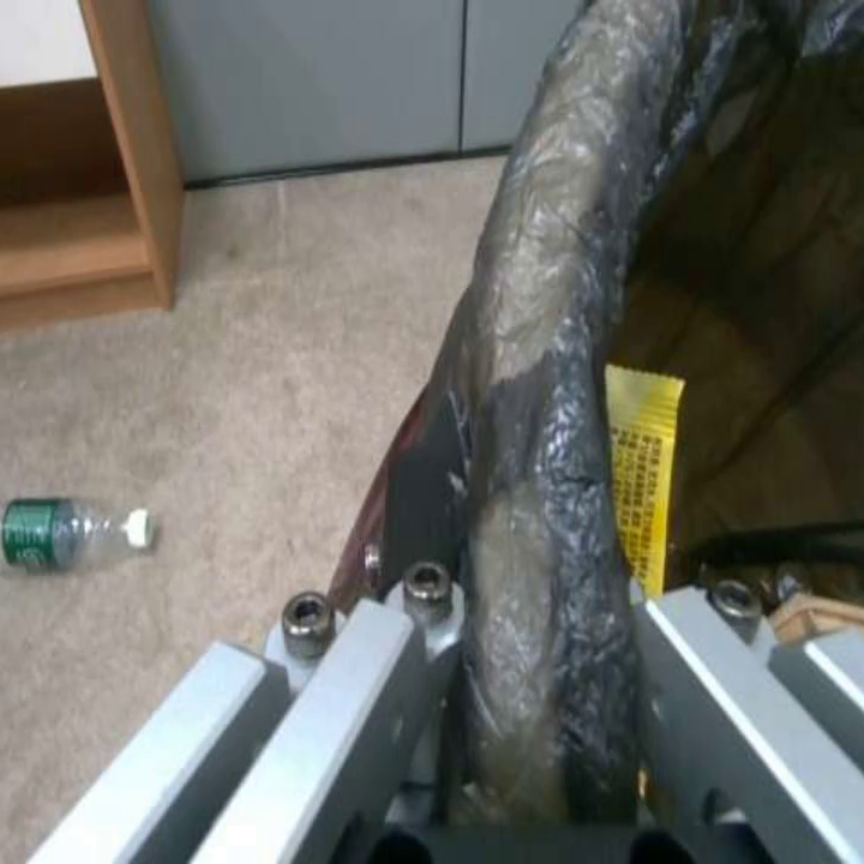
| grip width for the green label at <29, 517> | 2.1 inches |
